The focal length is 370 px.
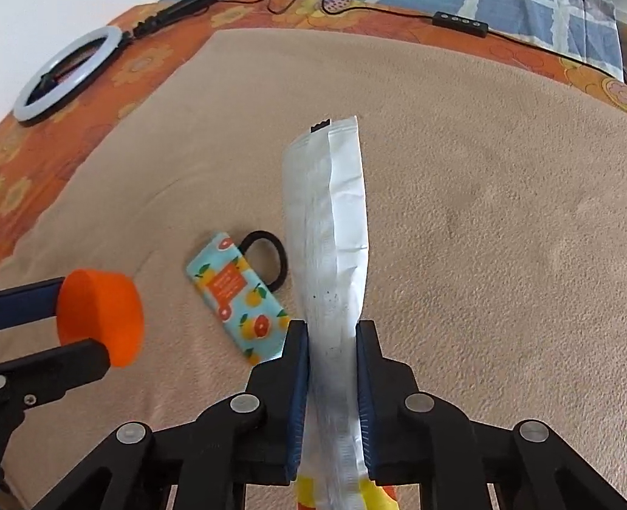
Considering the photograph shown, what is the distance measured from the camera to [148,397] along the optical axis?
202 millimetres

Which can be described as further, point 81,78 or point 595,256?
point 81,78

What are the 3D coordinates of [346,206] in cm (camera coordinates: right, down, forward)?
(1.1, -1.6, 12.1)

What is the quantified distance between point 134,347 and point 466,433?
5.01 inches

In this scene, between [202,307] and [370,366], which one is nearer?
[370,366]

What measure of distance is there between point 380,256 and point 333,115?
0.135 metres

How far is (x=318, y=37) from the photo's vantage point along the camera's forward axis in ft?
1.155

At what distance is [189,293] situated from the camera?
0.232 meters

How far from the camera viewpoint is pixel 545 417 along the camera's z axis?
158 mm

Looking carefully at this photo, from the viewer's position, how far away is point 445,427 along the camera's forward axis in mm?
69

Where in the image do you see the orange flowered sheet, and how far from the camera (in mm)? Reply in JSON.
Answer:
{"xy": [36, 146], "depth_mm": 407}

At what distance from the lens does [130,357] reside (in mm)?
137

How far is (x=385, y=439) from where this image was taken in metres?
0.071

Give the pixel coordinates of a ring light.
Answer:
(65, 74)

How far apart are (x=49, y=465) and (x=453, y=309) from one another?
0.295 metres

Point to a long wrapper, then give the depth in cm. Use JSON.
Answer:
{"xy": [333, 257], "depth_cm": 11.4}

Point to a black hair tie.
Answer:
(267, 257)

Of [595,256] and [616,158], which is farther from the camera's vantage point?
[616,158]

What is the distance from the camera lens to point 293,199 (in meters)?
0.128

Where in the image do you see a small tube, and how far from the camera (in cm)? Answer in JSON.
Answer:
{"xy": [242, 299], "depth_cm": 21.3}

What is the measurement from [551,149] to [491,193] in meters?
0.074

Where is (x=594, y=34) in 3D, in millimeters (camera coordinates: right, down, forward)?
(412, -320, 361)
